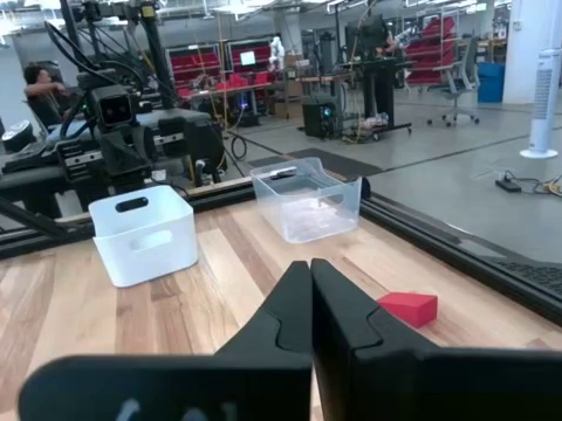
Is the white bin located at (144, 228) at a distance of less than 300 mm from the tips of the gripper fingers? (Y/N) Answer: N
Ignoring left-right and up-down, how far ahead of the fingers along the approach axis is the cube located at (412, 308)? Answer: 220 mm
What vertical offset, in the gripper frame, lies between the cube located at (412, 308) and the gripper's approach axis? Answer: 162 mm down
By how much, and which way, is the cube located at (412, 308) off to the side of the gripper? Answer: 131 mm right
